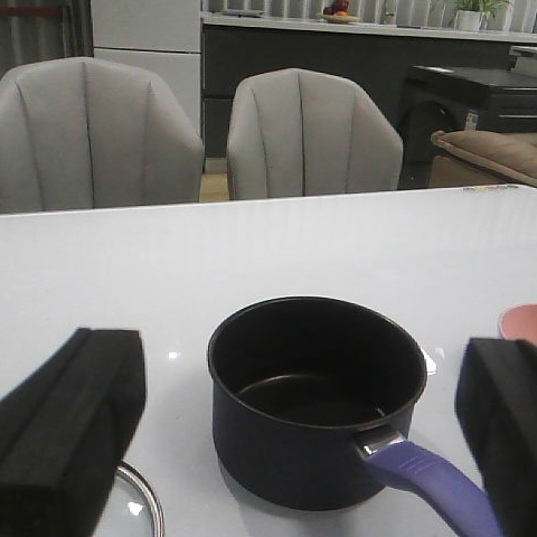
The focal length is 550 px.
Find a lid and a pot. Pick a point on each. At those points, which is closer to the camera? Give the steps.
Lid: pixel (132, 514), depth ≈ 38.4 cm
Pot: pixel (320, 379), depth ≈ 52.1 cm
Depths: 38.4 < 52.1
Closer: lid
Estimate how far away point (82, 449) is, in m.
0.075
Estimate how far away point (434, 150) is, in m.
1.972
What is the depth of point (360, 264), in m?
0.775
